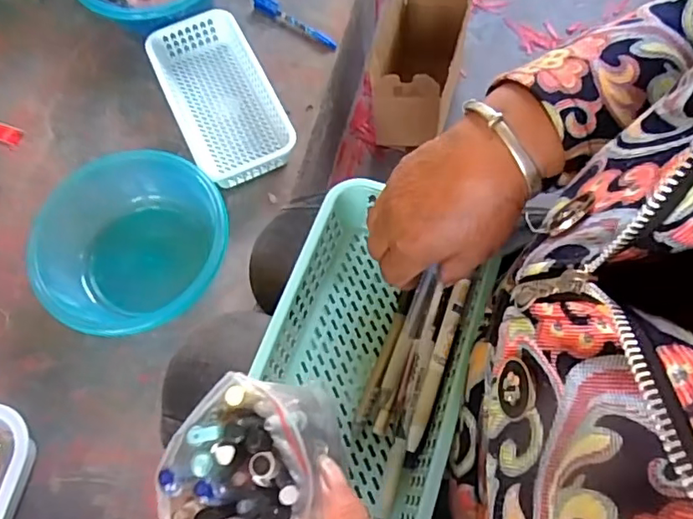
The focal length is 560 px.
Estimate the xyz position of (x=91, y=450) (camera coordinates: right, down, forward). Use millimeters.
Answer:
(-286, 215, 633)

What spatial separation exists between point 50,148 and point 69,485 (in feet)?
1.50

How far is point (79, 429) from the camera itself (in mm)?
643

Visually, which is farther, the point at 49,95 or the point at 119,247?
the point at 49,95

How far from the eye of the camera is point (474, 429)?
1.024ft

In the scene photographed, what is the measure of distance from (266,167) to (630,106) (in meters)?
0.52

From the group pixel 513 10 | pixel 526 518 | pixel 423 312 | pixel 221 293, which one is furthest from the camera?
pixel 513 10

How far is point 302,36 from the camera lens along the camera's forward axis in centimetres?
84.4

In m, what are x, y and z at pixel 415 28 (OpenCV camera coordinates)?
(0.117, -0.392, 0.954)

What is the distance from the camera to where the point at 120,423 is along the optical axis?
642mm

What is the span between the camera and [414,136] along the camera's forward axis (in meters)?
0.96

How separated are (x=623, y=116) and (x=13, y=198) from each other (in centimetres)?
76.7

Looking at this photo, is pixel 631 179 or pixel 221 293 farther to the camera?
pixel 221 293

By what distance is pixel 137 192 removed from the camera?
2.356 ft

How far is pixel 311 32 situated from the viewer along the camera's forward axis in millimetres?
846

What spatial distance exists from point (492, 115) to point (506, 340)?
0.13m

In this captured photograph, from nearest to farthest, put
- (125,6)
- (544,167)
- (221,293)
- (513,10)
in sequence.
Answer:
1. (544,167)
2. (221,293)
3. (125,6)
4. (513,10)

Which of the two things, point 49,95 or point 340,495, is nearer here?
point 340,495

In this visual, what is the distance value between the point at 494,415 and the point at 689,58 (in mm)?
218

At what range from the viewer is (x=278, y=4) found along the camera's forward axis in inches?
33.71

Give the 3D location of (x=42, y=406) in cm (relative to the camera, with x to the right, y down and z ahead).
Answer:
(-35.3, 17.0, 65.3)

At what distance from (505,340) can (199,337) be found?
0.870 ft

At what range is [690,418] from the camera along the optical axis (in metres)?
0.13
